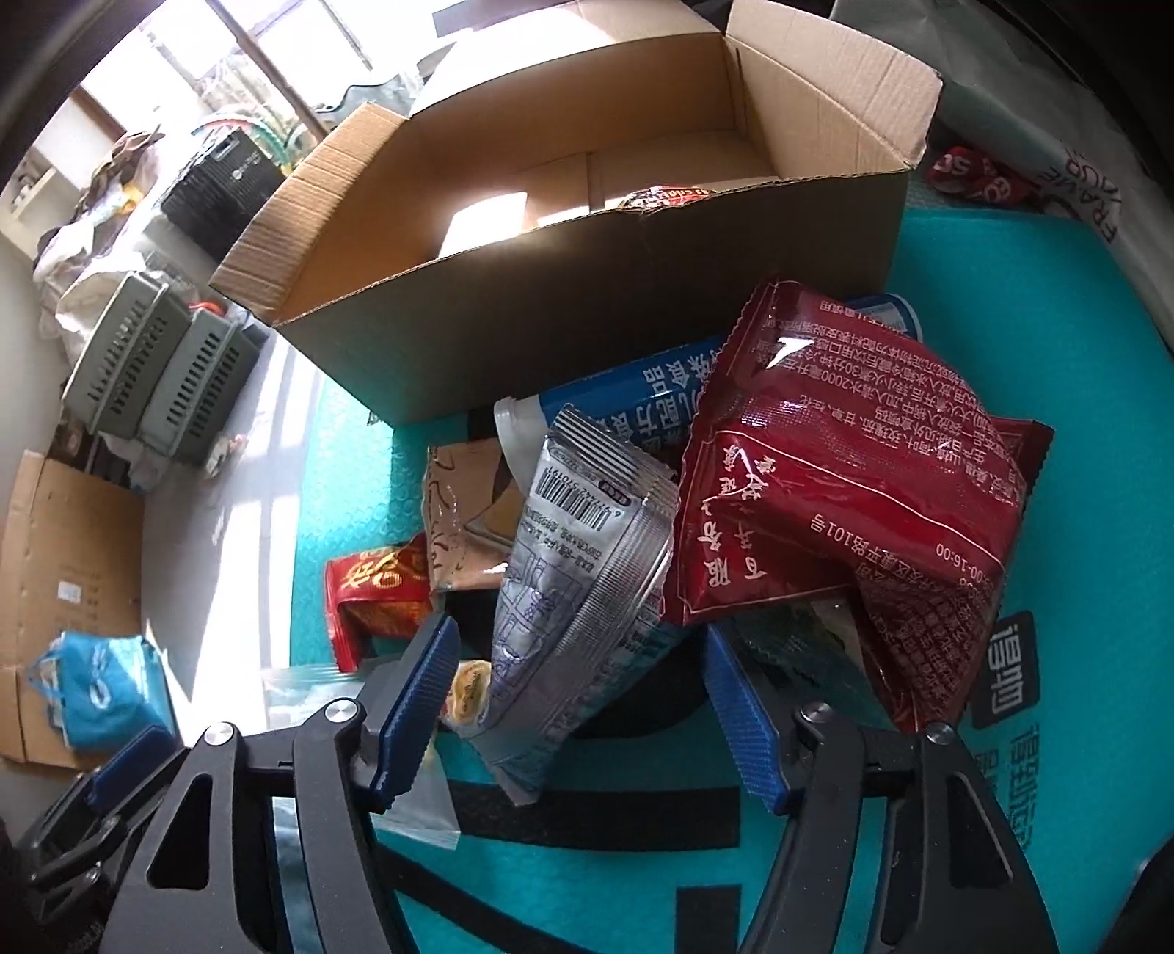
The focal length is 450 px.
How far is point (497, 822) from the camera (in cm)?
13.8
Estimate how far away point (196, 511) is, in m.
0.99
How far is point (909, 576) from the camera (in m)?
0.07
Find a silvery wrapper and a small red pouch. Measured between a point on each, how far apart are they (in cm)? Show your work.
Silvery wrapper: pixel (577, 624), depth: about 9.8 cm
Small red pouch: pixel (841, 461), depth: about 8.1 cm
Offset across the image: about 6.5 cm
Depth offset = 9.8 - 8.1 = 1.7 cm
Total distance = sqrt(offset across the image^2 + depth offset^2) = sqrt(6.5^2 + 1.7^2) = 6.7 cm
